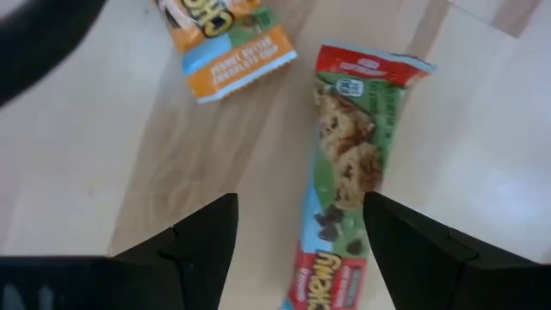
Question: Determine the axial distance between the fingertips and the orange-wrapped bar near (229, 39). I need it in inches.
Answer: around 0.5 inches

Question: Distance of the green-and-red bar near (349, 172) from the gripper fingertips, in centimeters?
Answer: around 2.4 centimeters

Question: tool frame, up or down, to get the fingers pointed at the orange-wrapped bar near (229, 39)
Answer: up

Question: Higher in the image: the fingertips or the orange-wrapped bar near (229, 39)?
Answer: the orange-wrapped bar near (229, 39)

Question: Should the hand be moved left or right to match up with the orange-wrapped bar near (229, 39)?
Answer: left

